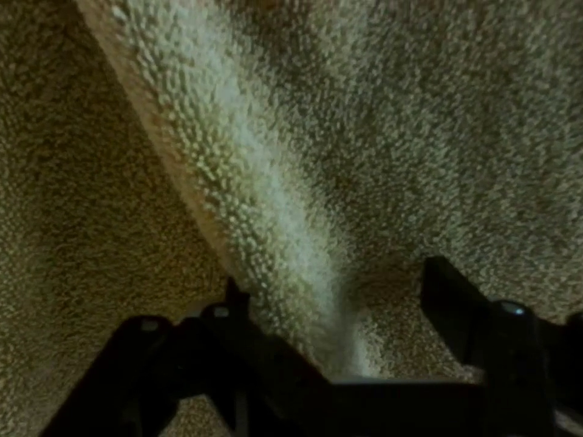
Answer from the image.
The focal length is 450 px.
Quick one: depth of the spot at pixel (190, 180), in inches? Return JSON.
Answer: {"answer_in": 4}
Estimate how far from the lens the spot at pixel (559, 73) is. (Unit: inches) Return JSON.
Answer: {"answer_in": 6}
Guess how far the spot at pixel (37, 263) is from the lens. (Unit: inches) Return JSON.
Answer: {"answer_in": 6}
